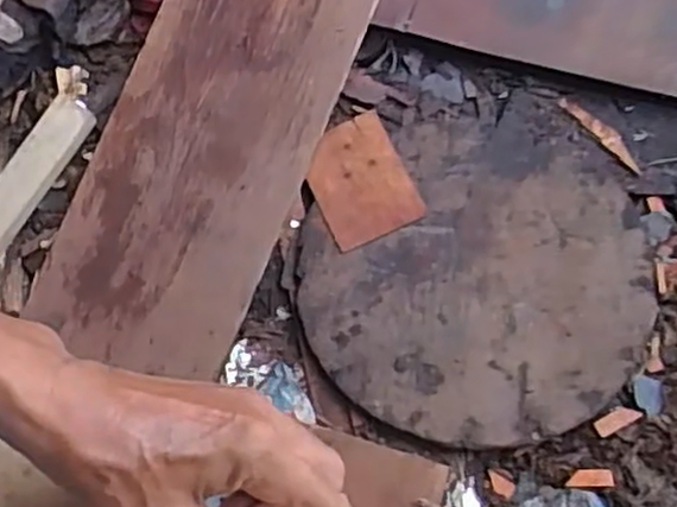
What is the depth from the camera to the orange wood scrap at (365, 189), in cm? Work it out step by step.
Opposite edges: (334, 126), (387, 234)
Physical size across the view ≈ 17.6 cm
Size in pixels = √((387 − 334)² + (234 − 126)²) = 120 px
Focal length ≈ 810 px
Distance = focal length × physical size / size in pixels = 810 × 17.6 / 120 = 118.8 cm
